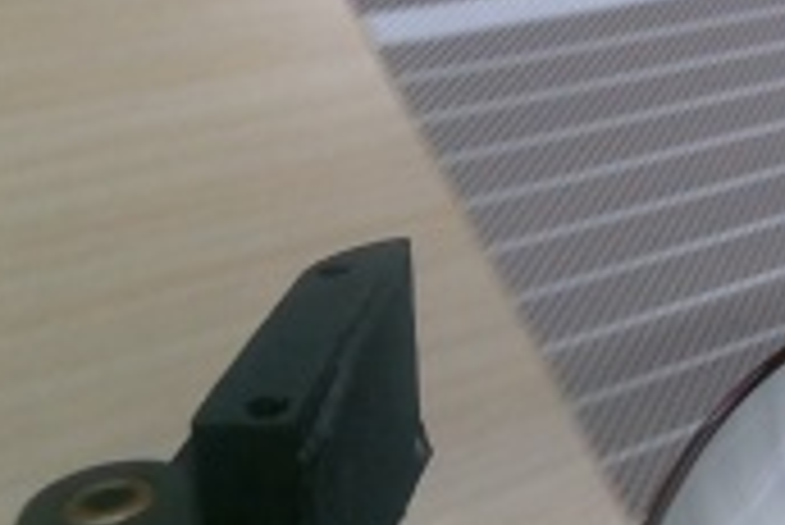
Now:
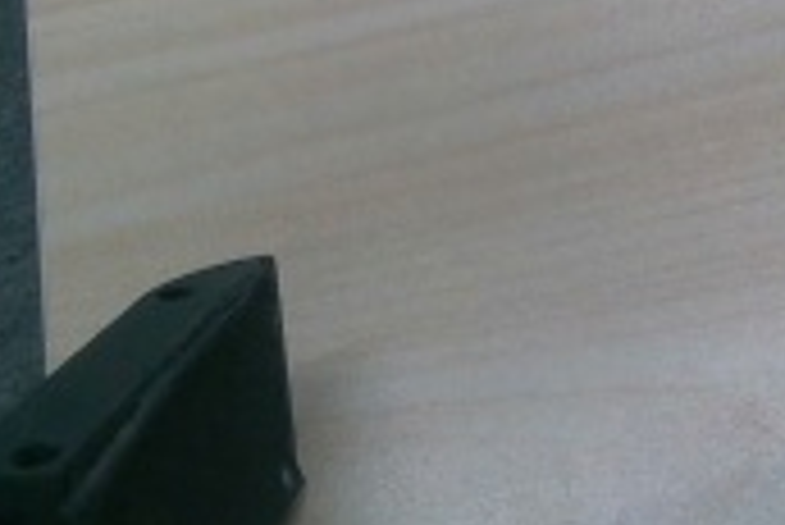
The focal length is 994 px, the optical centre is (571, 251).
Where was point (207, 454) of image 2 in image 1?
on the gripper
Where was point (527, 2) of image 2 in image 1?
out of view
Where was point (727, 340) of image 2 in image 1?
out of view
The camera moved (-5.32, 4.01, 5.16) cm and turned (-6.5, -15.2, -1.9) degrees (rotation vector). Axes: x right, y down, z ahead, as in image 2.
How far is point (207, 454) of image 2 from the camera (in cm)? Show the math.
Match in image 1: it moves with the camera, so can't triangulate
Depth by eye ≈ 7.5 cm
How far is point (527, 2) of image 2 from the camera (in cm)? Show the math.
Match in image 1: out of view, so can't triangulate
Depth by eye ≈ 13.5 cm
